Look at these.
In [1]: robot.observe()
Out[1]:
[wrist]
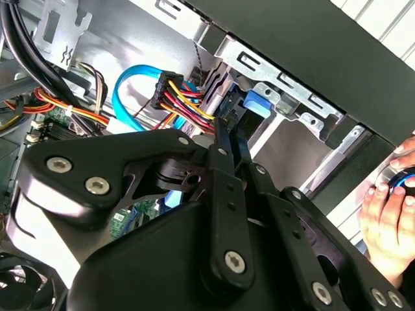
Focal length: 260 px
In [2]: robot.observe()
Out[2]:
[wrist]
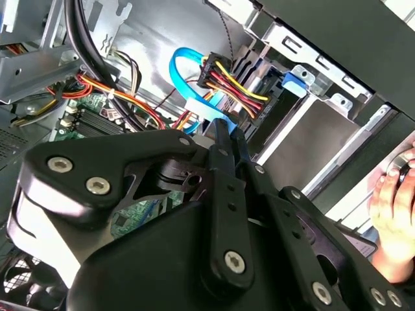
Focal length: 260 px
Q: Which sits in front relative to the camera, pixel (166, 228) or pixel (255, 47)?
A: pixel (166, 228)
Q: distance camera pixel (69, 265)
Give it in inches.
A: approximately 2.5 inches
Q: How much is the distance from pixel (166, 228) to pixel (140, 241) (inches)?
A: approximately 0.4 inches
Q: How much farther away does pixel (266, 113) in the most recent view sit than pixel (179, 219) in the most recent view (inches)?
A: approximately 3.7 inches
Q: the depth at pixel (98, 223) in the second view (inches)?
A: approximately 2.7 inches
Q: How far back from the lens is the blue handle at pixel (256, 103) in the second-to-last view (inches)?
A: approximately 5.8 inches
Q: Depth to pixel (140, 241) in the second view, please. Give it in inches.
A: approximately 2.6 inches
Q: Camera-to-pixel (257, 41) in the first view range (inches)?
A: approximately 4.8 inches
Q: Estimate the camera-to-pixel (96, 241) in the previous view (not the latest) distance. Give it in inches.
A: approximately 2.7 inches
